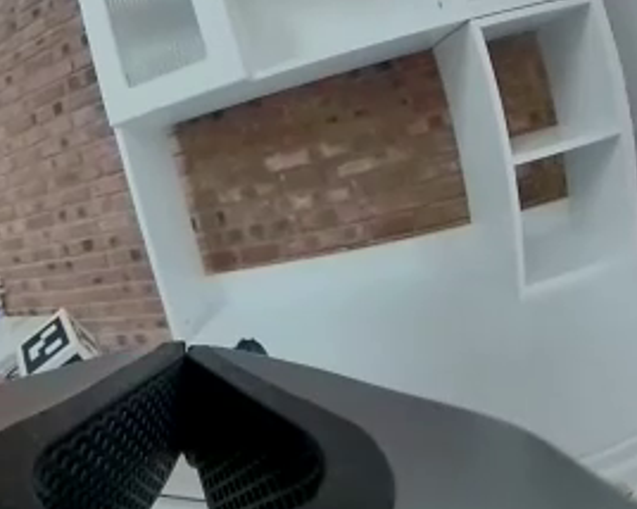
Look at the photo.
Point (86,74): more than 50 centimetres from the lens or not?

Yep.

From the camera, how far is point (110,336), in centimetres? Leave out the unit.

114

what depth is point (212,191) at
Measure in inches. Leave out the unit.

37

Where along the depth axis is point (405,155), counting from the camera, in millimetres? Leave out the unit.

935

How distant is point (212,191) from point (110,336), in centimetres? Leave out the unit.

67

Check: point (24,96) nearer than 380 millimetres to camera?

Nope.

